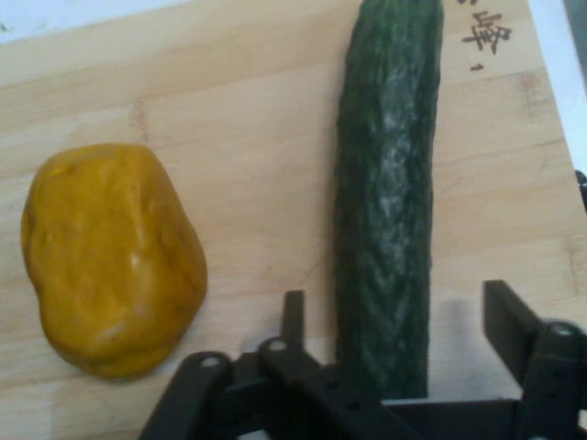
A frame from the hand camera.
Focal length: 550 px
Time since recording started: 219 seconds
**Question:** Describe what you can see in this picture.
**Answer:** A long dark green cucumber and a smooth, lumpy mustard-yellow object lie apart on a light wooden board. Black gripper parts reach in from the bottom edge, and there is some dark handwriting near the top right of the board.

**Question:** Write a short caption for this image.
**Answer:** Cucumber and yellow lump on a board

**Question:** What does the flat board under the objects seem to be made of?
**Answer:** Wood or bamboo

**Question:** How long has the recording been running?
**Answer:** The recording has been running for 219 seconds.

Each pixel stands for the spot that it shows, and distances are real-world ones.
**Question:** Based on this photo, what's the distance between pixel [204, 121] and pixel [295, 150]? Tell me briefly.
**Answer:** About 4.6 centimetres.

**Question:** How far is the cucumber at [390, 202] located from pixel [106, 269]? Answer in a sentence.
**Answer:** I'd say 10.5 centimetres.

